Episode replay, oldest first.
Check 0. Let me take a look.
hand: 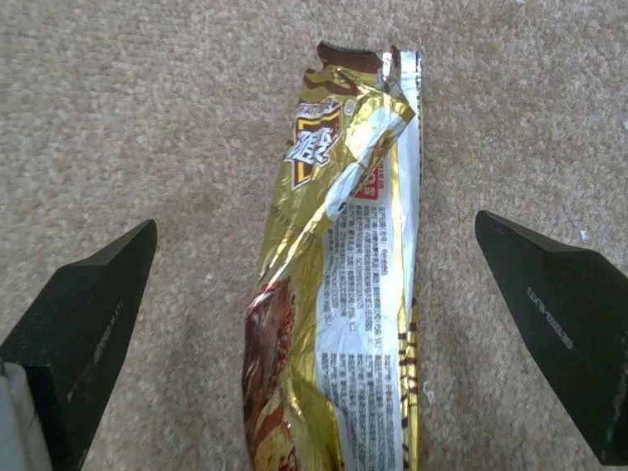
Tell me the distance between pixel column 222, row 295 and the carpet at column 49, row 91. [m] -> 0.099 meters
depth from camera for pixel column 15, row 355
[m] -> 0.073 meters
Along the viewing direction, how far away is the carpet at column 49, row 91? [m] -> 0.162 meters
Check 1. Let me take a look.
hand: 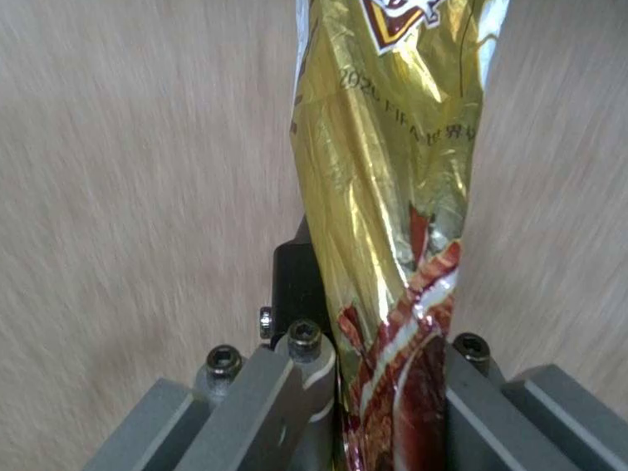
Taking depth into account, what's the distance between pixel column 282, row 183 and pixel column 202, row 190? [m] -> 0.051 meters
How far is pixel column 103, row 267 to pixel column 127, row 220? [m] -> 0.026 meters
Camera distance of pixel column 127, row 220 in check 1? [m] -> 0.242 meters
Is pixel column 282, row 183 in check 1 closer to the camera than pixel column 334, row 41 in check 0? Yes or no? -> no
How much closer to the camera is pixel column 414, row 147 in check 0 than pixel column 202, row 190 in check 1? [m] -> 0.087 meters
